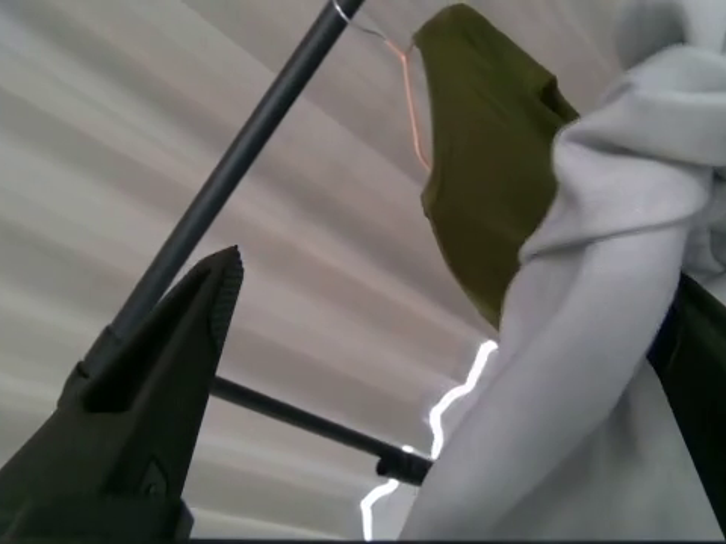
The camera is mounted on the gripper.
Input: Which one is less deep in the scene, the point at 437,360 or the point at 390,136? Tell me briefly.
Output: The point at 390,136 is the nearer one.
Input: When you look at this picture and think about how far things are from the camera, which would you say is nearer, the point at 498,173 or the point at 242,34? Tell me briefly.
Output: The point at 498,173 is closer.
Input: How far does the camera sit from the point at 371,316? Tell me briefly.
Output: Maybe 53.0 in.
